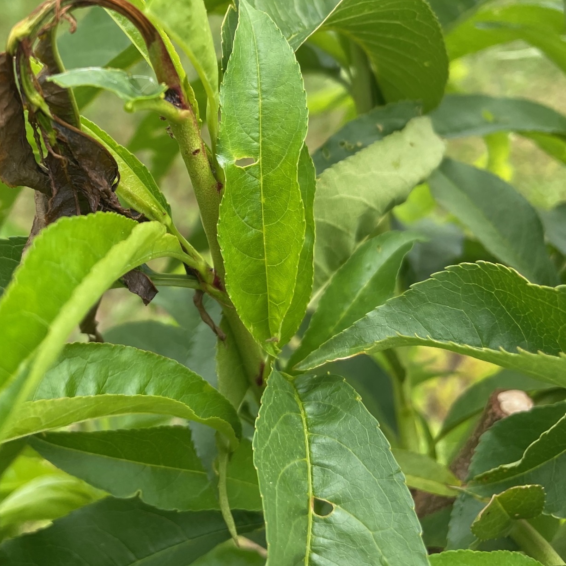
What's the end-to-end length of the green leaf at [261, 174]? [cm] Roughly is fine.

End to end, the green leaf at [261, 174] spans about 9 cm.

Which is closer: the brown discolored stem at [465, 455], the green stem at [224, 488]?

Between the green stem at [224, 488] and the brown discolored stem at [465, 455], the nearer to the camera turns out to be the green stem.

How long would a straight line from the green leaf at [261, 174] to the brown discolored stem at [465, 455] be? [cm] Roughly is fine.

The Euclidean distance from the green leaf at [261, 174] to the brown discolored stem at [465, 455] measures 16 cm.

